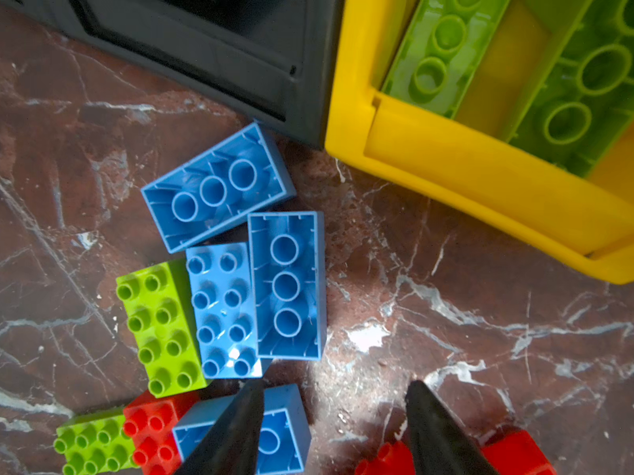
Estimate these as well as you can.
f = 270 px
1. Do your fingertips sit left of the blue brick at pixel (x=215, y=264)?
No.
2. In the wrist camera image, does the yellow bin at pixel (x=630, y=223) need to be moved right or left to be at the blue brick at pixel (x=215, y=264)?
Left.
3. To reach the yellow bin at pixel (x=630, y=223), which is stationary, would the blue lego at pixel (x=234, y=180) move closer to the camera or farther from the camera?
Closer.
